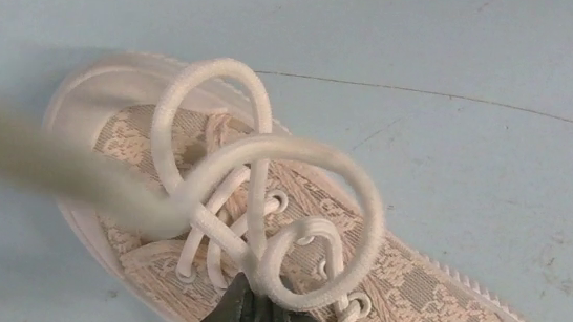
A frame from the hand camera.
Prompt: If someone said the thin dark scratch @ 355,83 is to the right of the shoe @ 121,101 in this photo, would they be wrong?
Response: no

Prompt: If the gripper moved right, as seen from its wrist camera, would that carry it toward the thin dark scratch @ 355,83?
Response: yes

